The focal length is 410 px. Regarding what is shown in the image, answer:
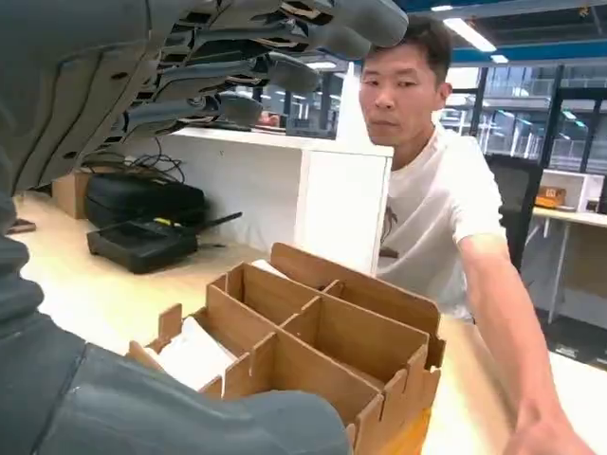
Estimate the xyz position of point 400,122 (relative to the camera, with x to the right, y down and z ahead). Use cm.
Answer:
(16.4, -17.6, 69.0)

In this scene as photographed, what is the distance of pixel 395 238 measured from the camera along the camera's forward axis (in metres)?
0.779

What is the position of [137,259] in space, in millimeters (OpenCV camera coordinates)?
(-268, 51, 663)

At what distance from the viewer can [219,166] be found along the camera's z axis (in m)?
0.950

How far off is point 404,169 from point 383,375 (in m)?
0.512

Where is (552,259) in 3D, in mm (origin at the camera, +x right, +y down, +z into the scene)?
(1668, 213, 2720)

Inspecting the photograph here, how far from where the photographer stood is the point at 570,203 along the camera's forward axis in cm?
273.9

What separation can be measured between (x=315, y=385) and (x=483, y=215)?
44.7 cm

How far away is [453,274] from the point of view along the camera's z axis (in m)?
0.768

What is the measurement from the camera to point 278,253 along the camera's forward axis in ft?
1.376

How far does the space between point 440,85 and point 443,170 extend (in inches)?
5.68

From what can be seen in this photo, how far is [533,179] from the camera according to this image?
124.4cm

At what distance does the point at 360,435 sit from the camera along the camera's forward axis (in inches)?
9.56

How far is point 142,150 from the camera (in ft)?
3.630

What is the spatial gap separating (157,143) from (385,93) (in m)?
0.649

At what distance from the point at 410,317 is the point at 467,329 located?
0.373 metres

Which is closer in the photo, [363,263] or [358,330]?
[358,330]

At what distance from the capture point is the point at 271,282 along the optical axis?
15.23 inches

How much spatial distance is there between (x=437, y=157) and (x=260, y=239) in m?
0.400
